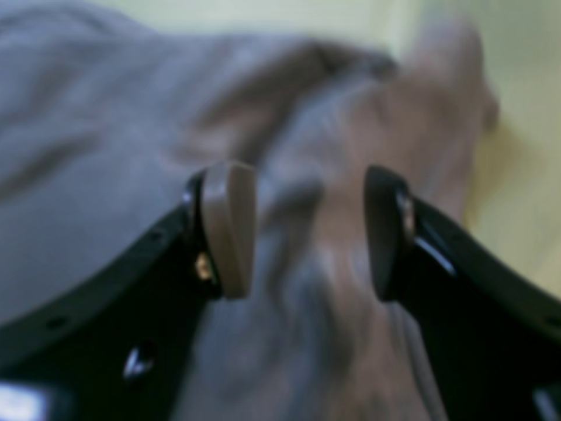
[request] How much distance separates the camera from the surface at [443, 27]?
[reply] 14.7 cm
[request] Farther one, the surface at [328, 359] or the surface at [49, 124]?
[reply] the surface at [49, 124]
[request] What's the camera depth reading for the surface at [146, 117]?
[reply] 23.4 cm
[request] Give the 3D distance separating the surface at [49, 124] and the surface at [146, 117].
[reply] 7.7 cm
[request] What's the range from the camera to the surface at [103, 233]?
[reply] 21.2 cm
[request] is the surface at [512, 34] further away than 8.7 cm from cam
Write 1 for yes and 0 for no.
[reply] 1
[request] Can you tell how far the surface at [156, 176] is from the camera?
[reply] 21.7 cm
